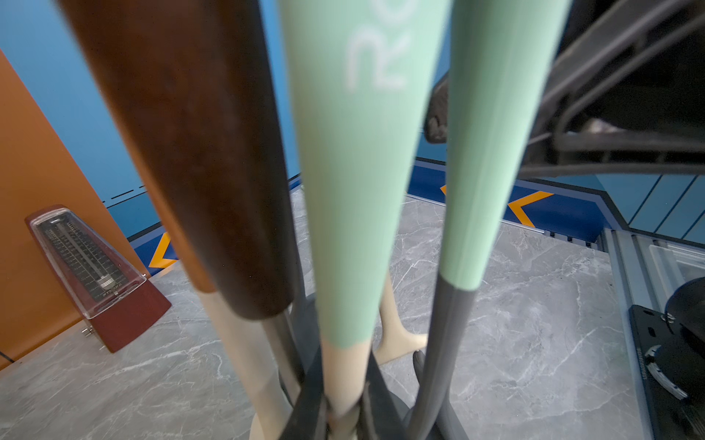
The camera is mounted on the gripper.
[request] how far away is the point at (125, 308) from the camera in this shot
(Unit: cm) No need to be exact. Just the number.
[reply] 37
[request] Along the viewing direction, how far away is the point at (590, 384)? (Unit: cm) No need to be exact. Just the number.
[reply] 30
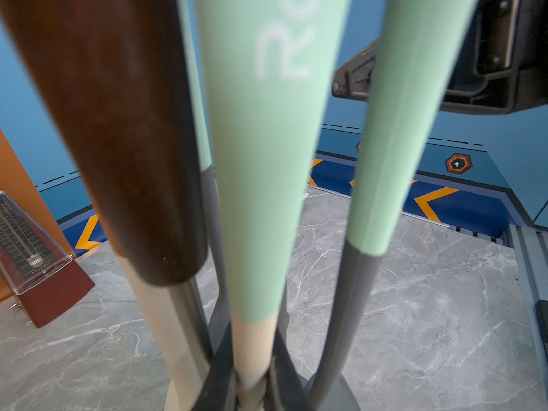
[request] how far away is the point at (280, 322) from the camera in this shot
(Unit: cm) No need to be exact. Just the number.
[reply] 27
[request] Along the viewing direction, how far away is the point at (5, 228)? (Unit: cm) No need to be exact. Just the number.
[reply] 29
